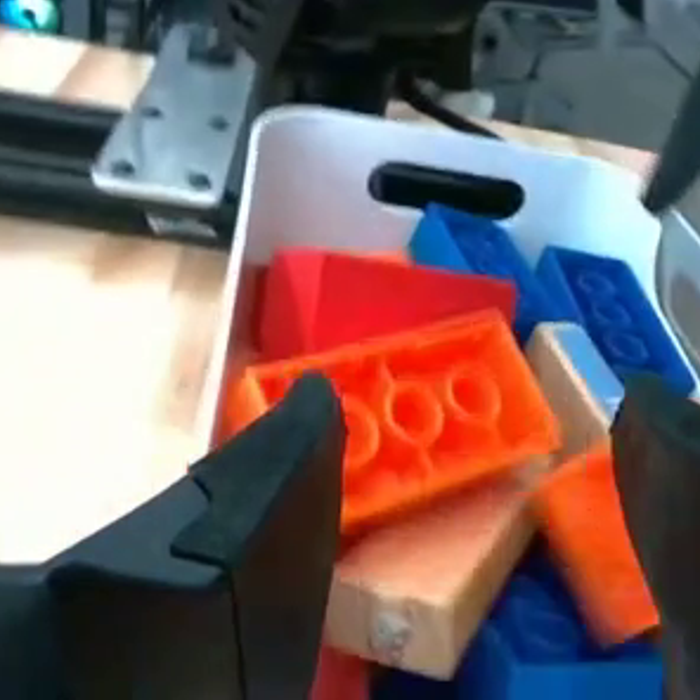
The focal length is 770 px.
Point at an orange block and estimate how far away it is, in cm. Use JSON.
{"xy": [448, 412], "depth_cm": 15.3}
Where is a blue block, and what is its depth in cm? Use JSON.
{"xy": [590, 282], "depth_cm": 24.1}
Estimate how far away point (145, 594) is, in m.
0.044
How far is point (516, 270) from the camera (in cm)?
24.6
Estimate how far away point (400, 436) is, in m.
0.144
